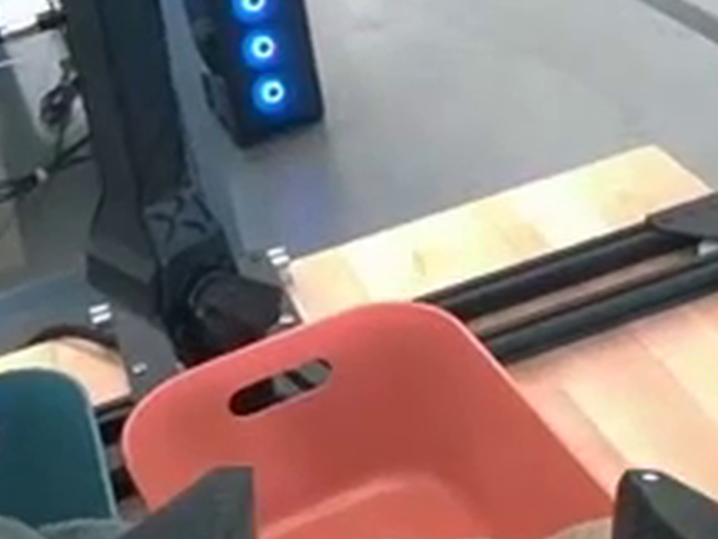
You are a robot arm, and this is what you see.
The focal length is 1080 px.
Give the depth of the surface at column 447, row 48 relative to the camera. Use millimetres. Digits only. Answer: 3177
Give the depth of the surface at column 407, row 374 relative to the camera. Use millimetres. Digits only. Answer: 604
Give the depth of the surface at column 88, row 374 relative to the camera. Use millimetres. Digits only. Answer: 781
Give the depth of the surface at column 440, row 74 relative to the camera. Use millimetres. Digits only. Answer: 3051
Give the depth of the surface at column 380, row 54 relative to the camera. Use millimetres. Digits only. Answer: 3212
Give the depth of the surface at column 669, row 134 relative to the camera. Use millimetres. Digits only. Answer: 2605
